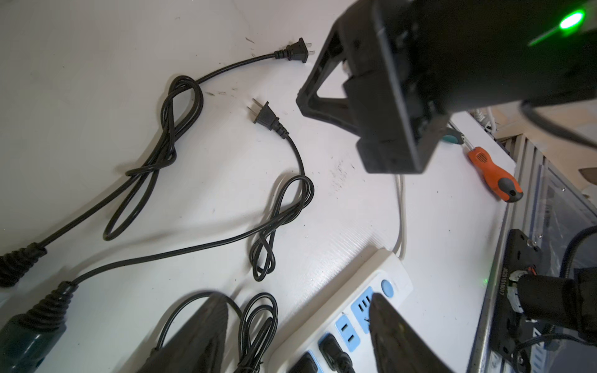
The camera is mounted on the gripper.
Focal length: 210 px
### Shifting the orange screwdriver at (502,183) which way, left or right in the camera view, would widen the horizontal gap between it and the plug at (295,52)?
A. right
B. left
A. right

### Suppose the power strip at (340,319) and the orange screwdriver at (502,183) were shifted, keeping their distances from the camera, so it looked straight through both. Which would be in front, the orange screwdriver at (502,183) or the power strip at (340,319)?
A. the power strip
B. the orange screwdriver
A. the power strip

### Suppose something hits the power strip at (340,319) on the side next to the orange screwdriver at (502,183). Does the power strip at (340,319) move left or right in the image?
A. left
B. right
A. left

